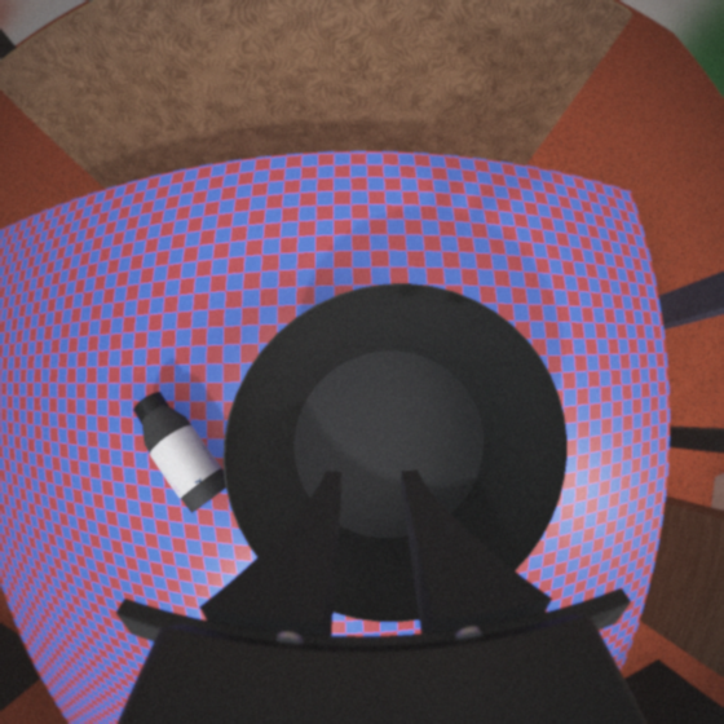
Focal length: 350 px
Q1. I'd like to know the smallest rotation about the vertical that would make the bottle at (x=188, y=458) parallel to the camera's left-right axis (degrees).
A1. approximately 52°

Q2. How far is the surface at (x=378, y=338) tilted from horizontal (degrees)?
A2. approximately 67°

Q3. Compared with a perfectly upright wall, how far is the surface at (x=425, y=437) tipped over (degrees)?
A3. approximately 90°

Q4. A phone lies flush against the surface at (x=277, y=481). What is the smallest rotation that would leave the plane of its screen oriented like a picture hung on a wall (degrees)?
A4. approximately 22°

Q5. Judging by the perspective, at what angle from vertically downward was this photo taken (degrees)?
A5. approximately 6°

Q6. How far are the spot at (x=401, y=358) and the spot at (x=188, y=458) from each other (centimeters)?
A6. approximately 18.6 centimetres

